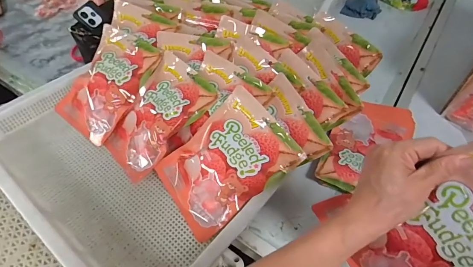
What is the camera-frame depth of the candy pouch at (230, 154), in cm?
47.6
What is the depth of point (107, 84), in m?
0.578
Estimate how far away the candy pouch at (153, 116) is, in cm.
54.3
